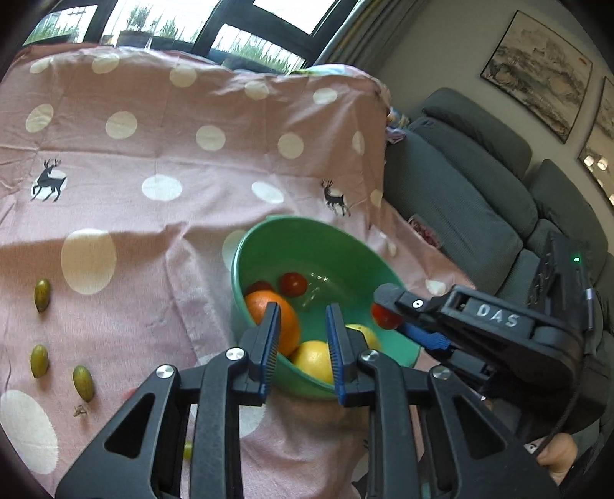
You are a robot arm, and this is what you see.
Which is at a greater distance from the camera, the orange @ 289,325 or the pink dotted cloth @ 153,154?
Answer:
pink dotted cloth
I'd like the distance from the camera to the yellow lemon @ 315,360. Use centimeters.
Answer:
17.4
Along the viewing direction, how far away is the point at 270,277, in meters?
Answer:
0.262
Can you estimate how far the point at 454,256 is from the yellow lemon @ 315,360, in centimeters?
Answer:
59.9
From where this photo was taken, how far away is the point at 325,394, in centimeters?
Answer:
14.5
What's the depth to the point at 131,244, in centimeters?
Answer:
18.8
